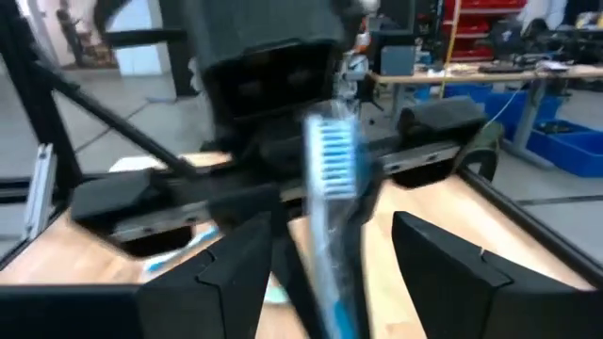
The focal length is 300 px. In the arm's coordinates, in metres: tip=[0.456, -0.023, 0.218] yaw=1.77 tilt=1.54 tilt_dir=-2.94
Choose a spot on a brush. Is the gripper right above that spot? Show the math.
Brush: at (329, 161)
Going straight down, the gripper lands at: (332, 222)
Offset right in the image ≈ 0.000 m
Offset up in the image ≈ 0.008 m
Image right, in the arm's axes = (cos(yaw), sin(yaw)) = (cos(1.77), sin(1.77)) = (-0.198, 0.980)
Image up, in the arm's axes = (-sin(yaw), cos(yaw)) = (-0.980, -0.198)
Move = offset right · image right + offset up · image up = 0.000 · (-0.198, 0.980) + 0.008 · (-0.980, -0.198) = (-0.008, -0.002) m
Goal = tip + move = (0.456, -0.023) + (-0.008, -0.002) = (0.448, -0.025) m
Distance to move = √((-0.008)² + (-0.002)²) = 0.008 m
Lined up (within 0.02 m)? 0.008 < 0.02, so yes
